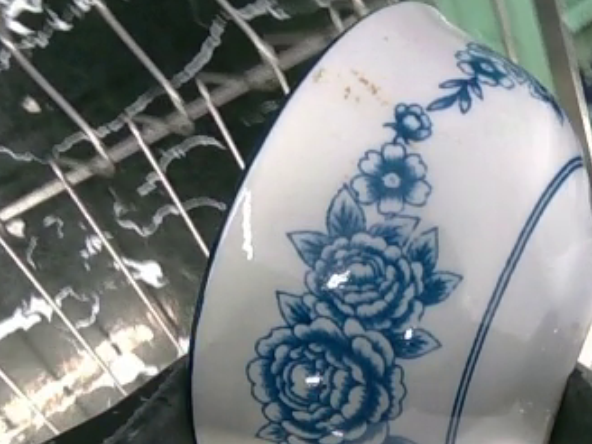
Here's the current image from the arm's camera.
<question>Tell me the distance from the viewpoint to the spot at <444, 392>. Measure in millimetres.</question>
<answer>114</answer>
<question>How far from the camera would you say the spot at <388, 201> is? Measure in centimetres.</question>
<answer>11.7</answer>
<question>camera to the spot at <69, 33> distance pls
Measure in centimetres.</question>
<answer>28.0</answer>
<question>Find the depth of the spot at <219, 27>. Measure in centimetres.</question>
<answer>29.9</answer>
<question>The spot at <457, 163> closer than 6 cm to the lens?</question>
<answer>no</answer>
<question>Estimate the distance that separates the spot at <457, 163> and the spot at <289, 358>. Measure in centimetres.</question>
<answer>4.3</answer>
